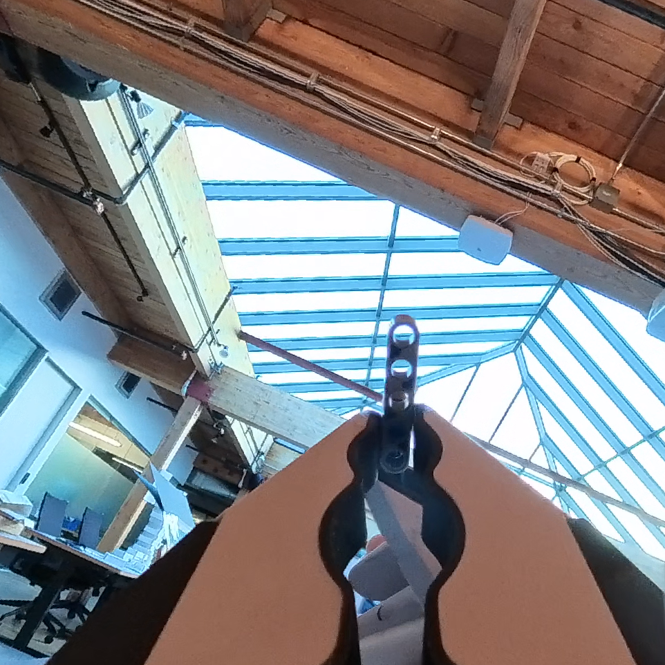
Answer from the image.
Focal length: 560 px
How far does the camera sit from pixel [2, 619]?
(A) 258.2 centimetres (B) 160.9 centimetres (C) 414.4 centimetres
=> C
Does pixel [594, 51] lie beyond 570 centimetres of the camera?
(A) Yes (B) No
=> B
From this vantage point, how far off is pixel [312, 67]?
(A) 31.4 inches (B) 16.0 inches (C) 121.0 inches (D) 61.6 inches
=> C
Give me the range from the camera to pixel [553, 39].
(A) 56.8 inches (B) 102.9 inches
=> B
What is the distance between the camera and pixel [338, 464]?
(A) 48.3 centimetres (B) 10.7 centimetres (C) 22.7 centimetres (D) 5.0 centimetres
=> B
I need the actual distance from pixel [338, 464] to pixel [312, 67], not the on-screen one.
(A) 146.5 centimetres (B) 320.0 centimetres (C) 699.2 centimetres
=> B
